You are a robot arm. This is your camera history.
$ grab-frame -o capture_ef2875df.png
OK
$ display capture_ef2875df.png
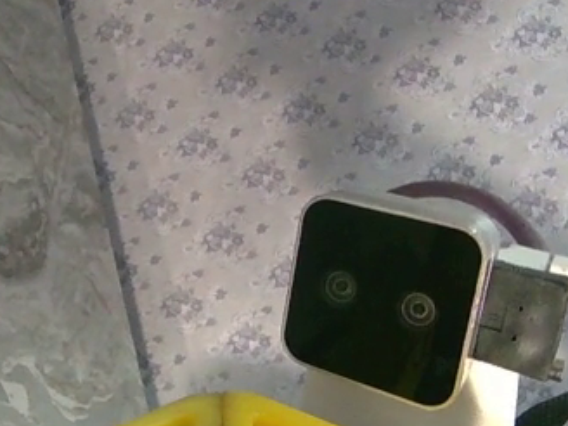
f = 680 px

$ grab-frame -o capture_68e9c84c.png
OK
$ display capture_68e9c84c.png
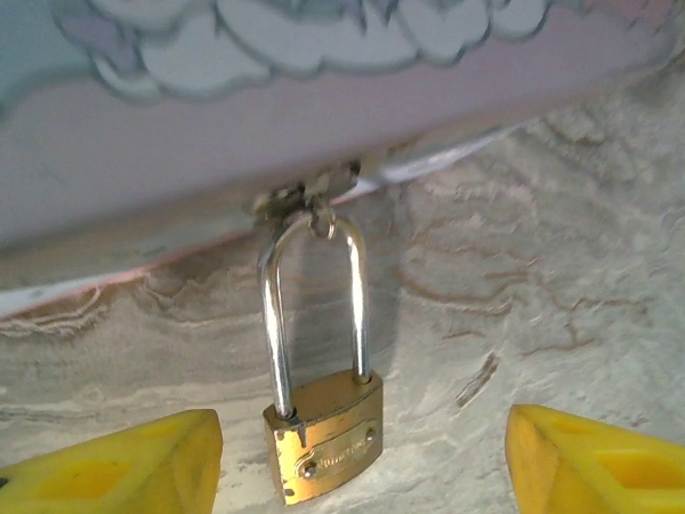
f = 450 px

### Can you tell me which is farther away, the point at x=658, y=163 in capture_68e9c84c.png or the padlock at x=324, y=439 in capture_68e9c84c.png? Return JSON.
{"value": "point at x=658, y=163 in capture_68e9c84c.png"}

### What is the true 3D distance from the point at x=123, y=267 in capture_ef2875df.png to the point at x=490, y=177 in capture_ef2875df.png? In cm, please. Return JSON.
{"value_cm": 41.7}

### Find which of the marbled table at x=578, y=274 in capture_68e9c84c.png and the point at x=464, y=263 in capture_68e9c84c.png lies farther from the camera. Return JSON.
{"value": "marbled table at x=578, y=274 in capture_68e9c84c.png"}

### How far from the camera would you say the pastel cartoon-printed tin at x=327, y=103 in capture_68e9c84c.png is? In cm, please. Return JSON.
{"value_cm": 5.4}

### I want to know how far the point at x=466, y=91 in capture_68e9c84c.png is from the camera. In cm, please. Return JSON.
{"value_cm": 6.4}

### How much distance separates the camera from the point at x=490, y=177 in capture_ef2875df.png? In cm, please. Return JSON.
{"value_cm": 73.8}

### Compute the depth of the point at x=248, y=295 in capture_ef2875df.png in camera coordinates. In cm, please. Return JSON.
{"value_cm": 76.0}

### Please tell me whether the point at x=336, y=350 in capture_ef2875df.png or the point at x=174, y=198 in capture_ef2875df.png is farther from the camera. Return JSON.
{"value": "point at x=174, y=198 in capture_ef2875df.png"}

